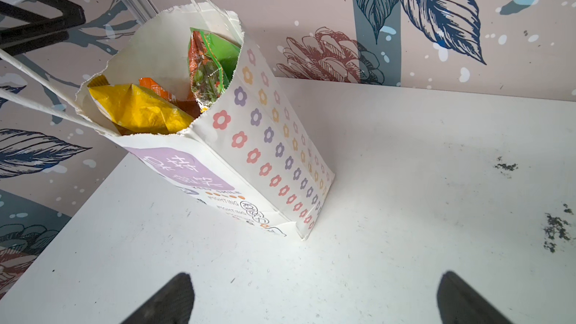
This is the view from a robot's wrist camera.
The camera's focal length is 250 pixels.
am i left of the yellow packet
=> Nope.
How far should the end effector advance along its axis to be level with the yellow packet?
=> 6.7 in.
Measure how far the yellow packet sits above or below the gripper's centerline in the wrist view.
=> 0.5 in up.
